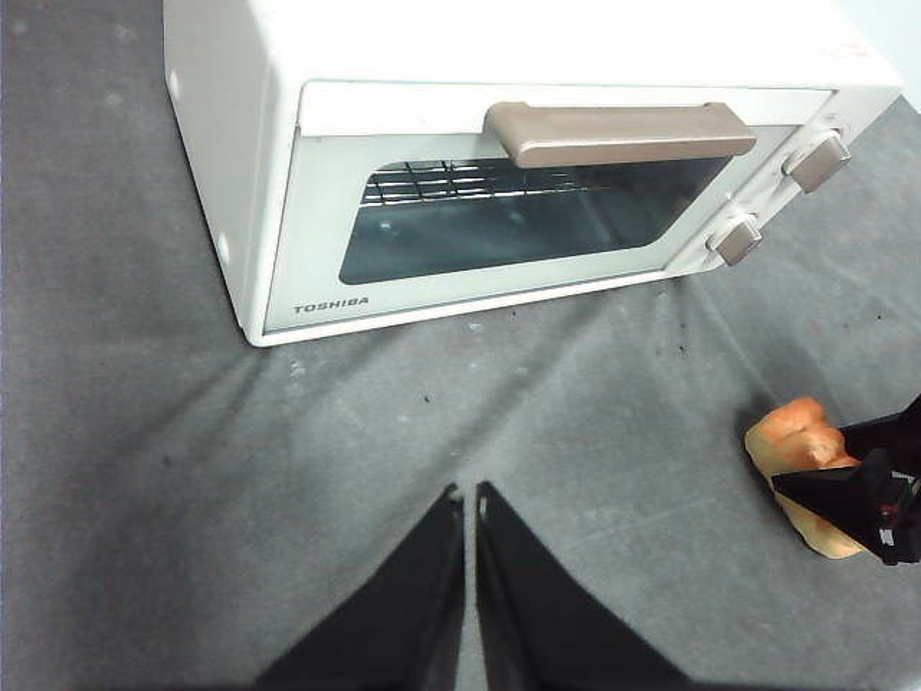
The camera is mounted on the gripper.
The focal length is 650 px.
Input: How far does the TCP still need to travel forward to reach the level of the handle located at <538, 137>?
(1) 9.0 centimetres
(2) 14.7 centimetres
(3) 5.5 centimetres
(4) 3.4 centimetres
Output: 2
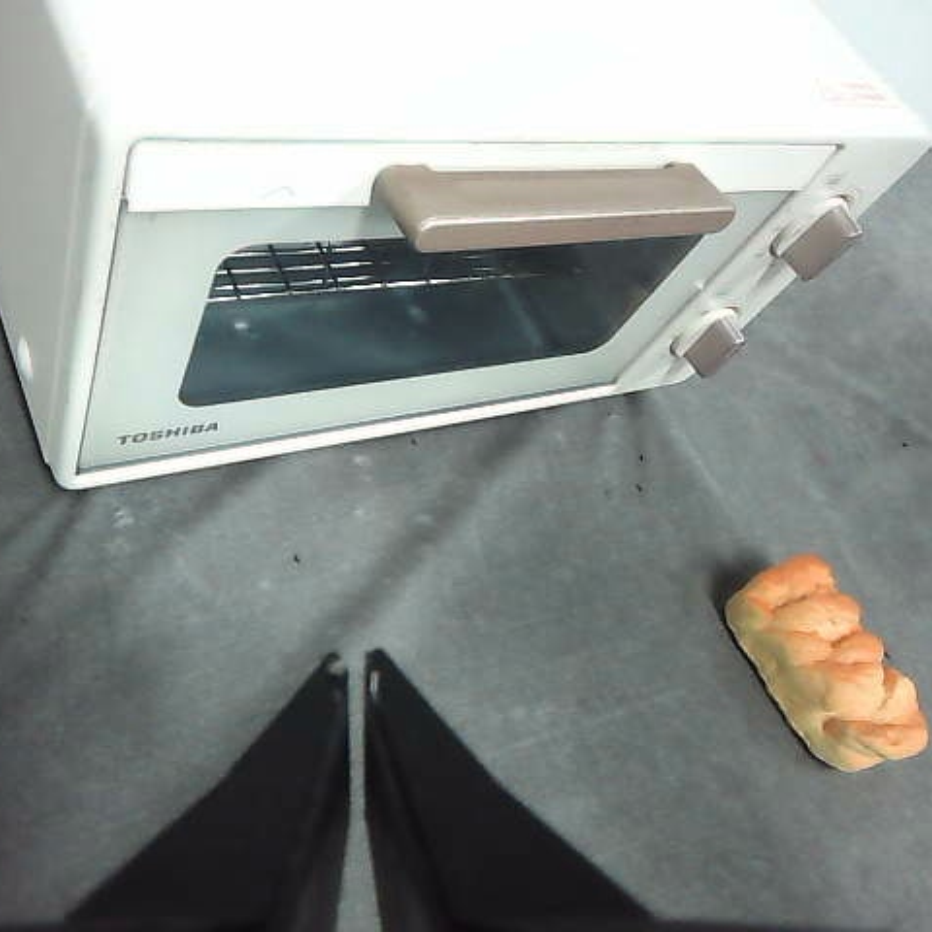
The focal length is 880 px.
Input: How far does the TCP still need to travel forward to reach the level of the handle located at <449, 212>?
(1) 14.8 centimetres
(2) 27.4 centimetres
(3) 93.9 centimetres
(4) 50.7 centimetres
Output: 1
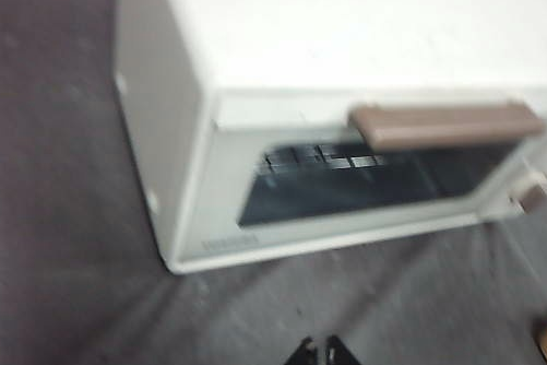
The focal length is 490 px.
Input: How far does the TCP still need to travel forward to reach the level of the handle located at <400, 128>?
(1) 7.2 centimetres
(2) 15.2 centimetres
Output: 2
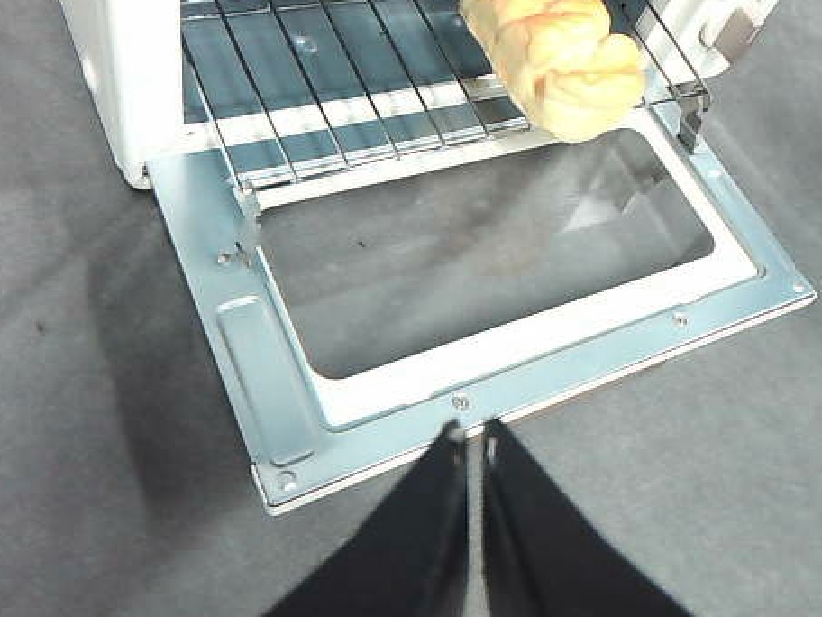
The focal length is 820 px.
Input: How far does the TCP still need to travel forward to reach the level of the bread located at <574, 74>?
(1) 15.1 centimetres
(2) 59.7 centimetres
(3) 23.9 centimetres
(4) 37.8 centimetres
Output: 3
